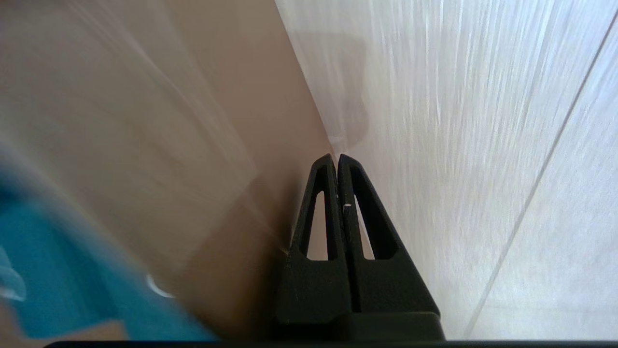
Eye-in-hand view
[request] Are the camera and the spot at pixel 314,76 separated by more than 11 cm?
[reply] Yes
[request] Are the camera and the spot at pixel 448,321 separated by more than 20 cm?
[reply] Yes
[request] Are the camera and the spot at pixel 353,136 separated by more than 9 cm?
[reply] Yes
